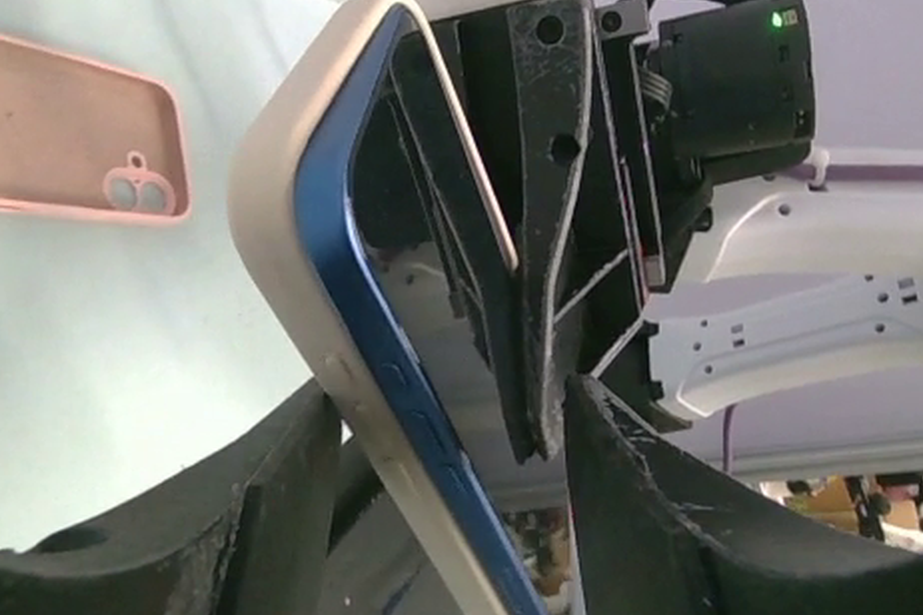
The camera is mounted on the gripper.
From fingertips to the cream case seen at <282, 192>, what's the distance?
~2.4 inches
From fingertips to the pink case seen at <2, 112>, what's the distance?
~10.6 inches
